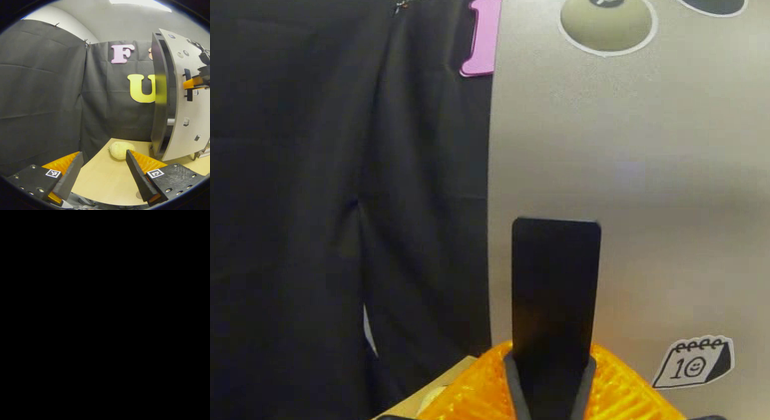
For this image, determine the depth of the door handle @ x=554, y=295. 10 cm.
Is the camera closer to the spot at pixel x=443, y=317 than to the spot at pixel x=667, y=155? True or false? False.
Which one is less deep in the scene, the spot at pixel x=586, y=307 or the spot at pixel x=677, y=331? The spot at pixel x=586, y=307.
